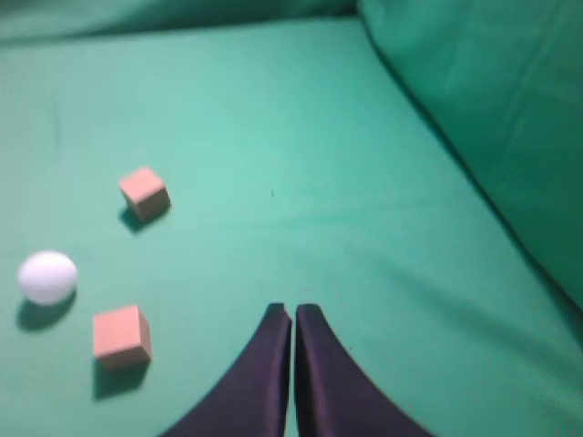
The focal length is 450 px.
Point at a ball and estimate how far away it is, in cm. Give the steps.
Pixel: (47, 273)
Edge pixels: (35, 253), (60, 301)
Apparent span = √((60 - 35)² + (301 - 253)²) = 54 px
Real span ≈ 4.1 cm
Distance = focal length × real span / apparent span = 450 × 4.1 / 54 = 34.2 cm
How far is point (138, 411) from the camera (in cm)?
29.8
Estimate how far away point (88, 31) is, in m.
0.61
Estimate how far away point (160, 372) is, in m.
0.31
